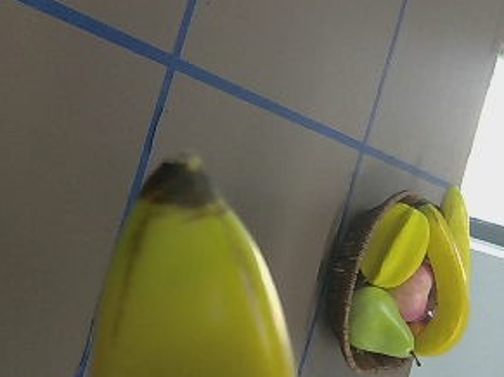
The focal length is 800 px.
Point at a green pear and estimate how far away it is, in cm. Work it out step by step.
Position in the image: (380, 332)
Endpoints: (381, 289), (381, 353)
Apparent size = 353 - 289 = 64 px
True size: about 7.9 cm
Distance = focal length * true size / apparent size = 800 * 7.9 / 64 = 98.8 cm
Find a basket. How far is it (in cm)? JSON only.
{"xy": [345, 277], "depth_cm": 93.2}
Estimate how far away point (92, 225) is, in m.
0.605
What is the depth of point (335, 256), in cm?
94.4
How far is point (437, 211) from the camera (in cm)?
102.8
